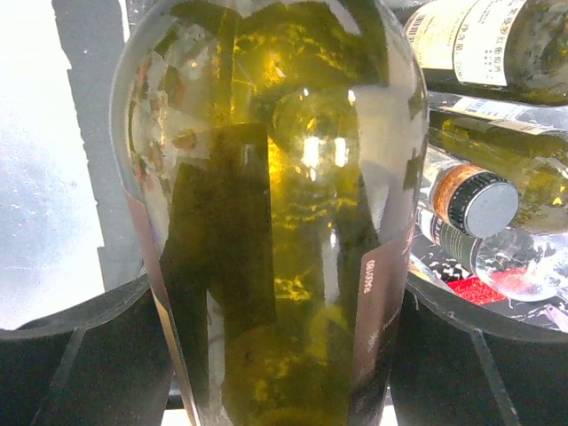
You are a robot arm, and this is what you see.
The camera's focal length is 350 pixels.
Question: Camera distance of pixel [362, 138]? Answer in a sentence.
Answer: Relative to the camera, pixel [362, 138] sits at a depth of 2.6 inches.

Question: How far off is pixel [108, 232] from whoever took this picture? Answer in a sentence.
Answer: The depth at pixel [108, 232] is 14.7 inches.

Question: What's the distance to pixel [229, 316] from the camera position? Answer in a sentence.
Answer: The range from the camera to pixel [229, 316] is 2.9 inches.

